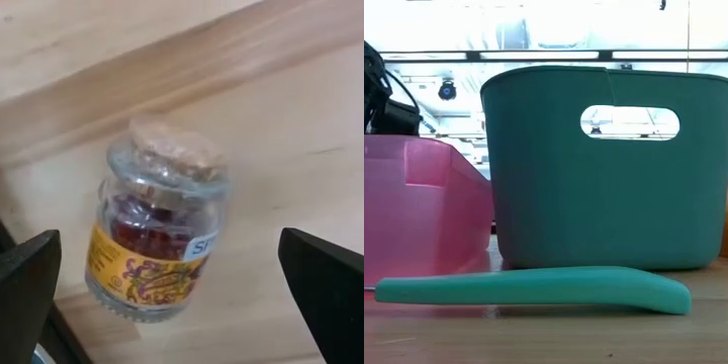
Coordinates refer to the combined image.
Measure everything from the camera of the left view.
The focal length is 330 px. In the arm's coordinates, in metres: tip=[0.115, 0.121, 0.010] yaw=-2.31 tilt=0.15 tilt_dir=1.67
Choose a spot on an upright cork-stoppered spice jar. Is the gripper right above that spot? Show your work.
Upright cork-stoppered spice jar: at (154, 235)
Going straight down, the gripper lands at: (171, 242)
Error right in the picture ≈ -0.006 m
Error up in the picture ≈ 0.007 m
Picture right, in the arm's axes = (cos(yaw), sin(yaw)) = (cos(-2.31), sin(-2.31)) = (-0.674, -0.739)
Picture up, in the arm's axes = (-sin(yaw), cos(yaw)) = (0.739, -0.674)
Move = error right · picture right + error up · picture up = -0.006 · (-0.674, -0.739) + 0.007 · (0.739, -0.674) = (0.009, 0.000) m
Target = tip + move = (0.115, 0.121) + (0.009, 0.000) = (0.124, 0.121) m
Length of the move = √(0.009² + 0.000²) = 0.009 m
Lined up (within 0.02 m)? 0.009 < 0.02, so yes
